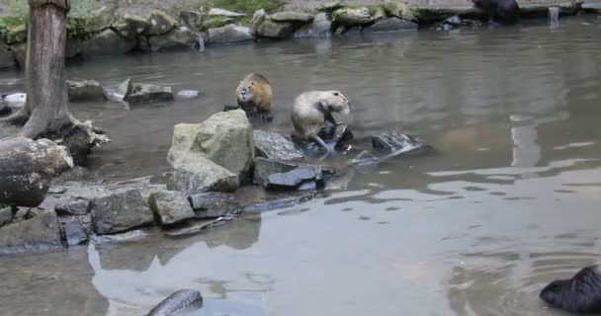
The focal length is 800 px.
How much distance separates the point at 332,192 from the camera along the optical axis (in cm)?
642

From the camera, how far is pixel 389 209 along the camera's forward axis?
587 centimetres

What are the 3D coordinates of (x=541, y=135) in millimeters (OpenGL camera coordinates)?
(2260, 209, -7488)

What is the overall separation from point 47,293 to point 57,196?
1.97 metres

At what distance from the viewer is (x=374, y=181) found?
6621 millimetres

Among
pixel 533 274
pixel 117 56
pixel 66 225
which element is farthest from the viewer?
pixel 117 56

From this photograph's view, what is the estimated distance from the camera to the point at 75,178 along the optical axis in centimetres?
723

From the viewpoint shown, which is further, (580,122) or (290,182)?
(580,122)

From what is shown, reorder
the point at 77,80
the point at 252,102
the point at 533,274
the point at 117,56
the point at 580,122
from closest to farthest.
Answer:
the point at 533,274
the point at 580,122
the point at 252,102
the point at 77,80
the point at 117,56

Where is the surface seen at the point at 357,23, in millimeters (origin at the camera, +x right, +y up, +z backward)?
(1236, 2934, -17344)

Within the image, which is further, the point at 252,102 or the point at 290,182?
the point at 252,102

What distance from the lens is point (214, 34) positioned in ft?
56.0

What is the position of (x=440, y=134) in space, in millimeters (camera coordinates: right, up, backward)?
(1373, 228, -7828)

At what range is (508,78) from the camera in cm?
1040

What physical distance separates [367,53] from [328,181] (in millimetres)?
7490

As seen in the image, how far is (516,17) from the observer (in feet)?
55.9

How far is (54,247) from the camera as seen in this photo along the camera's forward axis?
5551mm

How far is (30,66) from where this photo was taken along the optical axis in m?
8.00

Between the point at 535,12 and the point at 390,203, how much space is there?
499 inches

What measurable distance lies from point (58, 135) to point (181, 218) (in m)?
2.72

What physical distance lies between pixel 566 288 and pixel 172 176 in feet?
11.6

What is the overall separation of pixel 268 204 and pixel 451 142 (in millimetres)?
2198
